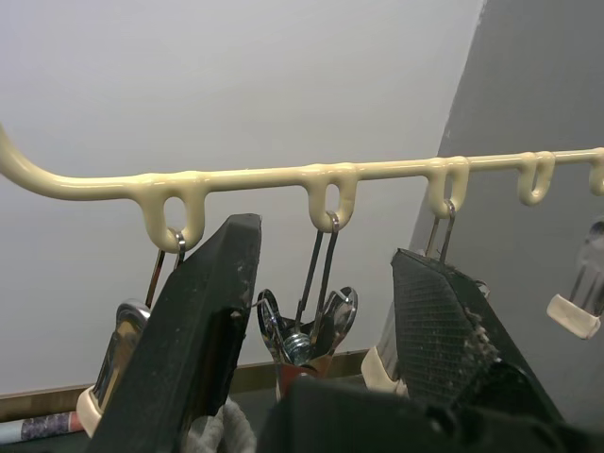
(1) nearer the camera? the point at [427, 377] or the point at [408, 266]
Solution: point at [427, 377]
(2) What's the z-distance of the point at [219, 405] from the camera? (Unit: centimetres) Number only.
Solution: 7.1
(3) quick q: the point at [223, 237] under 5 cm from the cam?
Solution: No
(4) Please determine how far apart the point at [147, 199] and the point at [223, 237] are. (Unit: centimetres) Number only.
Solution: 3.9
